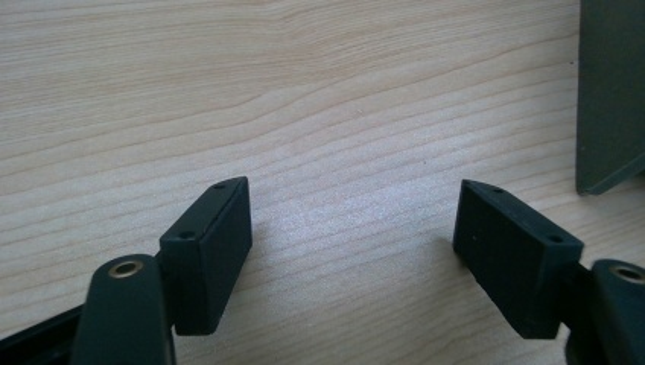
Which of the rack at (607,92) or point (339,46) is the shorter distance from the camera?
Answer:
the rack at (607,92)
Depth-wise, point (429,57) or point (279,285): which comes first?
Answer:
point (279,285)
I'd like the distance from the camera to point (417,137). Measure in millimetres.
Answer:
129 mm
Does the camera see point (592,116) at a greater distance than point (41,279)?
Answer:
yep
For this image, is point (347,277) less than 140 mm away from the camera?
Answer:
yep
distance point (347,277) and point (429,57)
Measure in millimetres.
Answer:
108 mm
